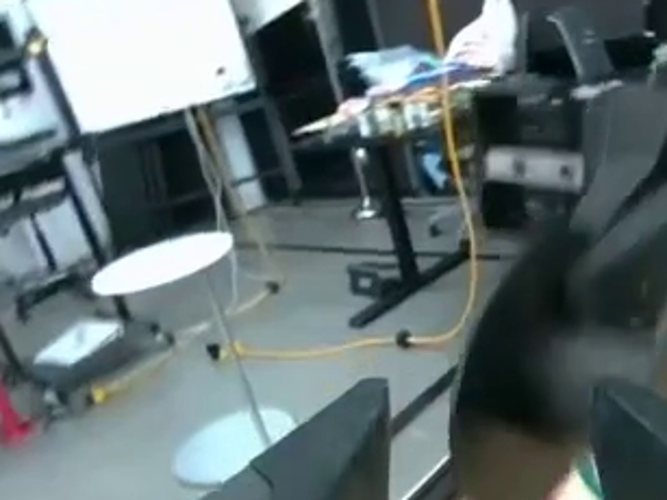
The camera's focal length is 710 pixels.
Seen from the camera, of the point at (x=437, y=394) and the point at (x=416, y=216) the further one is the point at (x=416, y=216).
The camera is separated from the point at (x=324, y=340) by 295 cm.
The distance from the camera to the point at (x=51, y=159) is 324 cm.
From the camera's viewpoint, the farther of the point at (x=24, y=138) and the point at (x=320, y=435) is the point at (x=24, y=138).
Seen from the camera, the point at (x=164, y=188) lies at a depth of 477 cm.
